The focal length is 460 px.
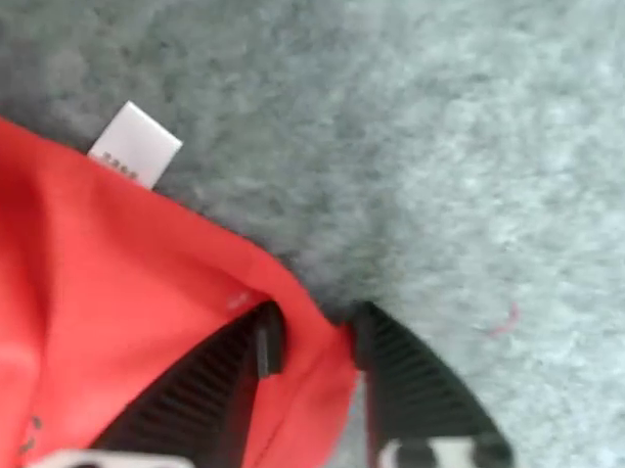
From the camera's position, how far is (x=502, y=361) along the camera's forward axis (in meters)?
0.149

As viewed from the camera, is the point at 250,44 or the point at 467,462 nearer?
the point at 467,462

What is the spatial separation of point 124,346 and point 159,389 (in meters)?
0.041

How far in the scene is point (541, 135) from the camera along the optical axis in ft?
0.409

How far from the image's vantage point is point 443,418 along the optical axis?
0.280 ft

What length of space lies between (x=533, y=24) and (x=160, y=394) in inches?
4.83

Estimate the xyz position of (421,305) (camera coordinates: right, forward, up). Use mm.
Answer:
(34, 143, -22)

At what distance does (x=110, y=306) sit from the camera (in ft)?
0.418

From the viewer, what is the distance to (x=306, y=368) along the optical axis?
0.130 meters

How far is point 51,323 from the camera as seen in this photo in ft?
0.415

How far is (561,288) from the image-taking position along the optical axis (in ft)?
0.458

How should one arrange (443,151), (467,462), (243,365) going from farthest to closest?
(443,151), (243,365), (467,462)

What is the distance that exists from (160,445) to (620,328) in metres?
0.137

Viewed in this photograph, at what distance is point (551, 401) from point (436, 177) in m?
0.087

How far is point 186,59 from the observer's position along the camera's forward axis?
0.121 m

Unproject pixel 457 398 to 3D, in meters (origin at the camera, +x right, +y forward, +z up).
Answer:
(0.028, 0.090, -0.032)

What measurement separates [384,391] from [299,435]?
5.0 cm

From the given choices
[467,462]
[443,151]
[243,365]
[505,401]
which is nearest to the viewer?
[467,462]

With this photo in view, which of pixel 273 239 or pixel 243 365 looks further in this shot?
pixel 273 239

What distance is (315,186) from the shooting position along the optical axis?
0.131 meters

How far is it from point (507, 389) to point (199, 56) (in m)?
0.138

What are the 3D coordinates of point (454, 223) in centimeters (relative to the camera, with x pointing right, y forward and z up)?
(4.1, 13.3, 0.3)

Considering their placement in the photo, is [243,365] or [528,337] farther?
[528,337]
